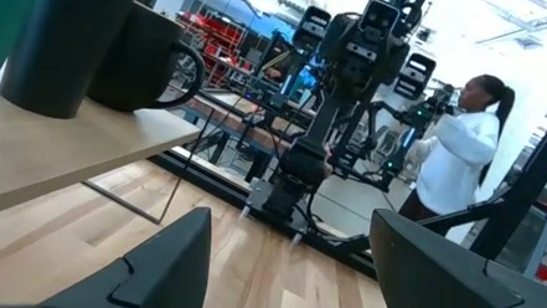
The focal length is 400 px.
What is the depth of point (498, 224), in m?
0.696
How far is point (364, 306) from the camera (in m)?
0.623
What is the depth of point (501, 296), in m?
0.062
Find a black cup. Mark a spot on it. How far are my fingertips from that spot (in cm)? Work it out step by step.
Where the fingertips would meet: pixel (299, 229), depth ≈ 11.0 cm
Black cup: pixel (133, 75), depth ≈ 41.1 cm
Ahead = object depth - fingertip depth = 41.1 - 11.0 = 30.1 cm
Right of the fingertips ≈ -14.2 cm
Down from the fingertips ≈ -10.5 cm
Distance = sqrt(ahead^2 + right^2 + down^2) = sqrt(30.1^2 + (-14.2)^2 + (-10.5)^2) = 34.9 cm
